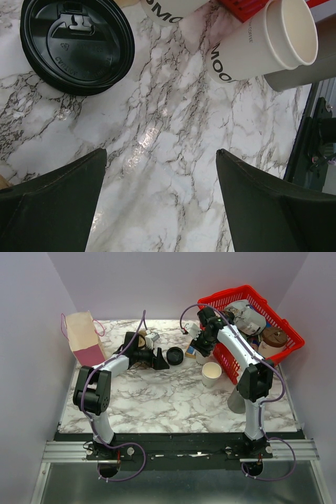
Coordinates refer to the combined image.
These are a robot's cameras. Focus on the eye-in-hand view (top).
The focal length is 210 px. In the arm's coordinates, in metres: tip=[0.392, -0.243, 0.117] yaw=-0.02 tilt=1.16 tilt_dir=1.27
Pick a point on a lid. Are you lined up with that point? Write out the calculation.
Lid: at (76, 45)
Spot straight below the gripper: (117, 160)
Gap right in the picture ~ -0.057 m
Gap up in the picture ~ 0.099 m
Picture right, in the arm's axes = (cos(yaw), sin(yaw)) = (cos(-0.02), sin(-0.02)) = (1.000, -0.020)
Picture up, in the arm's axes = (-sin(yaw), cos(yaw)) = (0.020, 1.000)
Move = gap right * picture right + gap up * picture up = -0.057 * (1.000, -0.020) + 0.099 * (0.020, 1.000) = (-0.055, 0.100) m
New position = tip + move = (0.392, -0.243) + (-0.055, 0.100) = (0.337, -0.143) m
Length of the move = sqrt((-0.055)**2 + 0.100**2) = 0.114 m
Lined up (within 0.02 m)? 0.114 >= 0.02, so no
